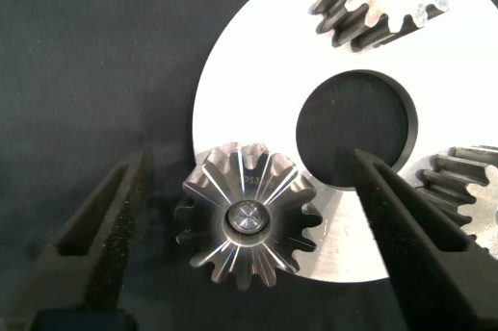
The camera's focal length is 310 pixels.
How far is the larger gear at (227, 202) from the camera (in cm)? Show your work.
Actual span ≈ 4.5 cm
Opposite edges: (191, 173), (291, 253)
Span in pixels = sqrt((291 - 191)^2 + (253 - 173)^2) = 128 px
Depth = focal length * actual span / span in pixels = 310 * 4.5 / 128 = 10.9 cm
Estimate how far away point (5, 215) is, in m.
0.15
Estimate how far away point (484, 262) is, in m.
0.07
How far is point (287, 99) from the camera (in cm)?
12.7
